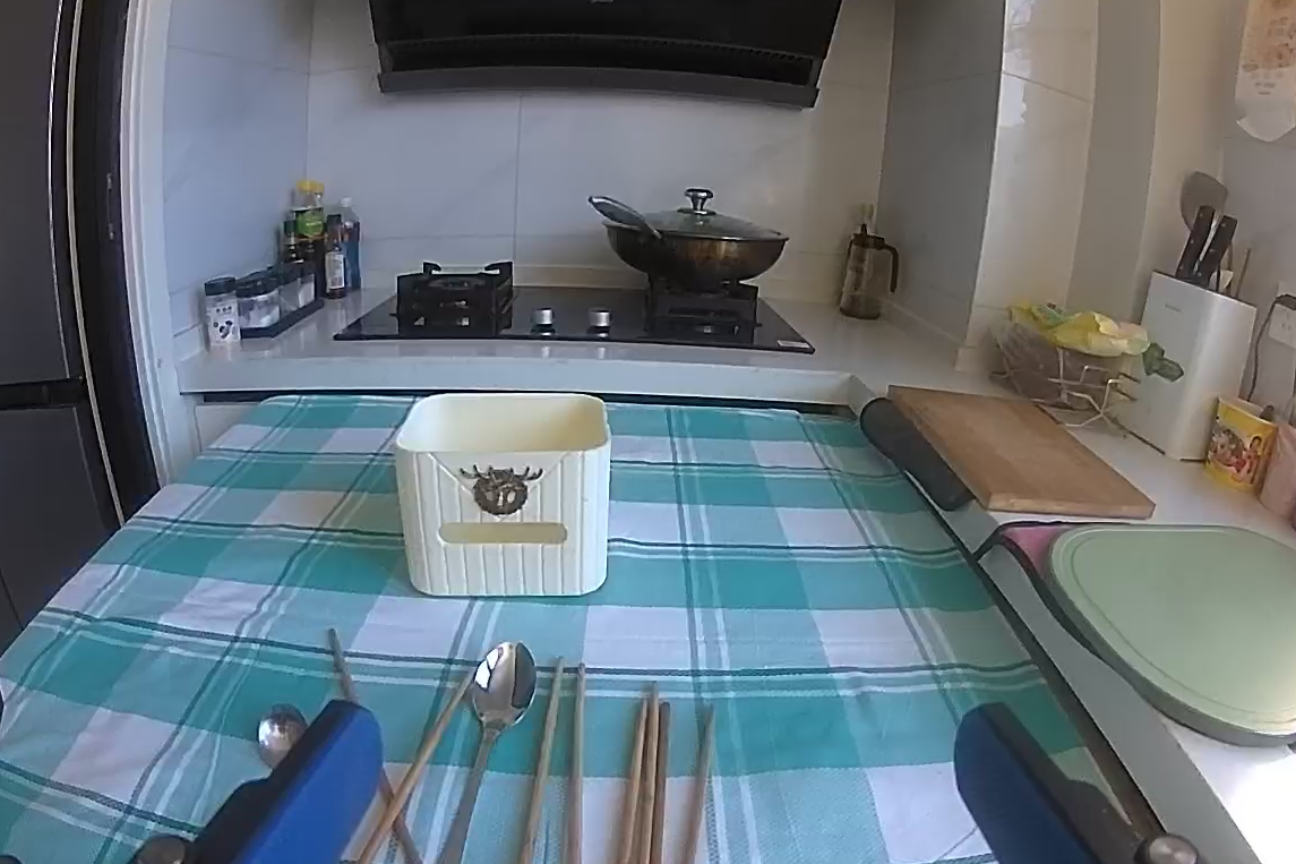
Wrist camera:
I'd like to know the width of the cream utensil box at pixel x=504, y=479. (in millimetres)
157 millimetres.
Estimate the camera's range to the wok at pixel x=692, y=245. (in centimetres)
104.1 centimetres.
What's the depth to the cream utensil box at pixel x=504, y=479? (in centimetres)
48.9 centimetres.
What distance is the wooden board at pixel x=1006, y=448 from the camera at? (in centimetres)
68.9 centimetres.
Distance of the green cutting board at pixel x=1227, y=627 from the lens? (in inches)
16.0 inches.
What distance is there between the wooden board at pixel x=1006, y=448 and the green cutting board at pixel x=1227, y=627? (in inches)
13.0 inches.
